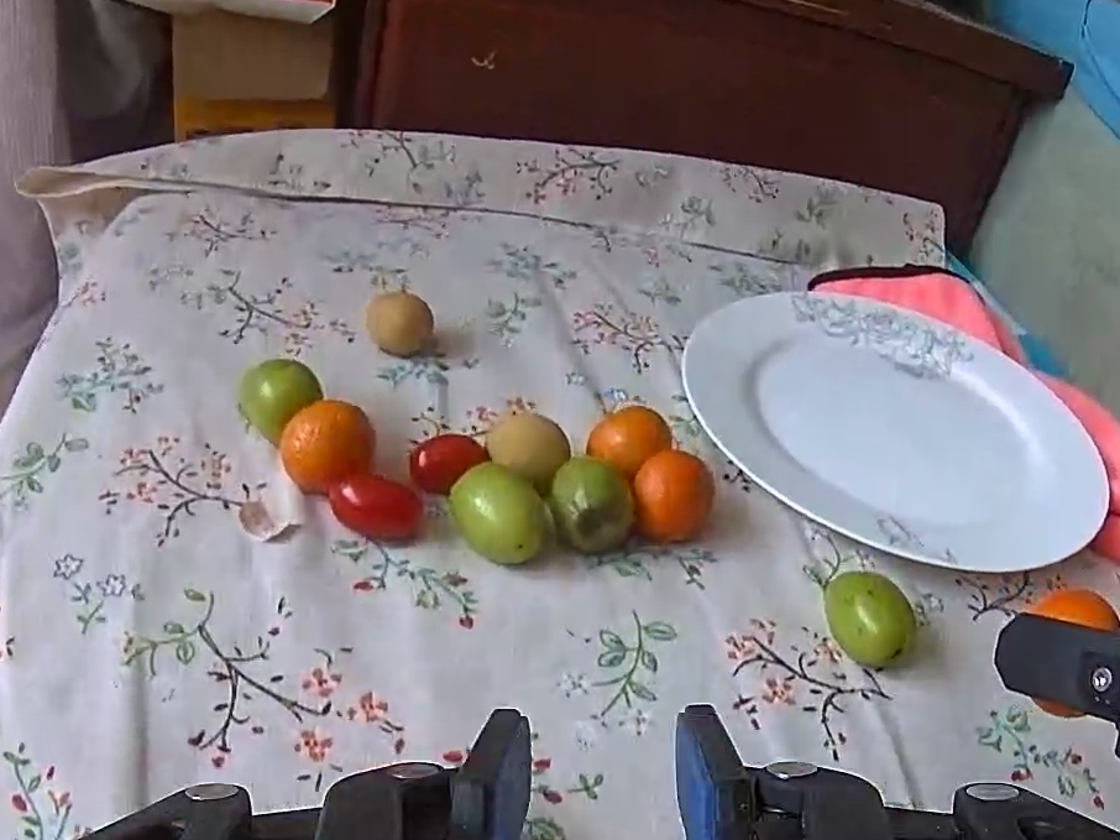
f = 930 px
What's the minimum gripper opening that fits around the green fruit near [496, 510] (mm)? -> 34 mm.
Say how far the green fruit near [496, 510] is from the white plate near [880, 421]. [mm] -> 203 mm.
